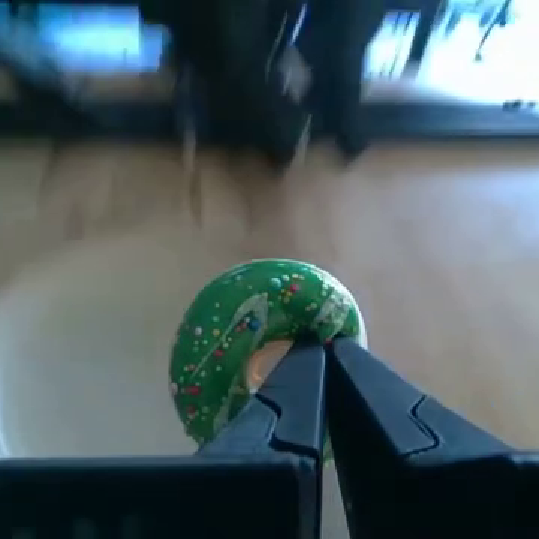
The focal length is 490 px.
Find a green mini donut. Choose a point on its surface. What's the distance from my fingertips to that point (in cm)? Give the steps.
Where the fingertips would meet: at (330, 355), depth ≈ 10.9 cm
Green mini donut: at (277, 300), depth ≈ 10.6 cm
Ahead = object depth - fingertip depth = 10.6 - 10.9 = -0.3 cm
Right of the fingertips ≈ -1.2 cm
Down from the fingertips ≈ -1.2 cm
Total distance = sqrt(ahead^2 + right^2 + down^2) = sqrt((-0.3)^2 + (-1.2)^2 + (-1.2)^2) = 1.7 cm
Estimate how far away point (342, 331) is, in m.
0.108
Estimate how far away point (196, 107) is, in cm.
47.0
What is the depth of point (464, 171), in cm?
46.9
